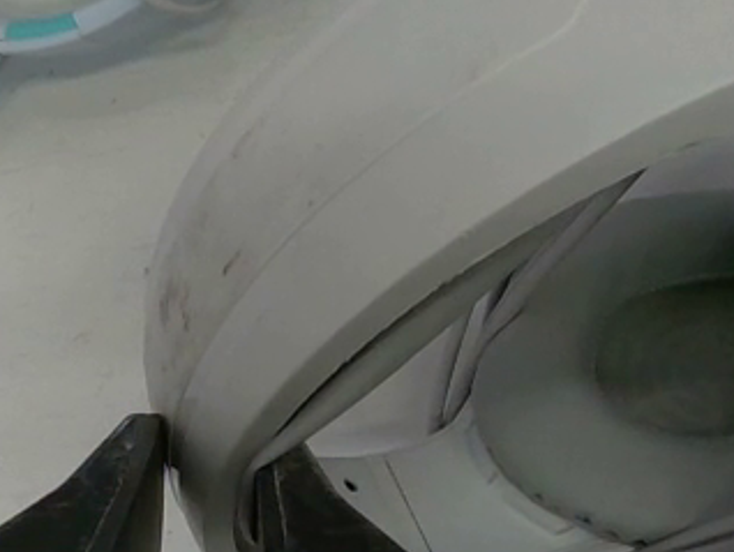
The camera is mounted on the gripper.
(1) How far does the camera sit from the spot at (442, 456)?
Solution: Close to 23.8 centimetres.
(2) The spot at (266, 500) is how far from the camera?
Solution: The depth is 10.7 centimetres.
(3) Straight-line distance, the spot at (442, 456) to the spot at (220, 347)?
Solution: The distance is about 13.0 centimetres.
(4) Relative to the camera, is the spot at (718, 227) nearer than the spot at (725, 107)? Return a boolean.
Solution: False
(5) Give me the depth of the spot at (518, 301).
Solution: 23.9 centimetres.
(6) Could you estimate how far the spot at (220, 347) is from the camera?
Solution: 12.0 centimetres from the camera.
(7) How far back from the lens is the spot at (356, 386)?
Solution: The spot at (356, 386) sits about 11.7 centimetres away.
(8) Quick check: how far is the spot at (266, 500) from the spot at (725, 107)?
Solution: ~6.6 centimetres
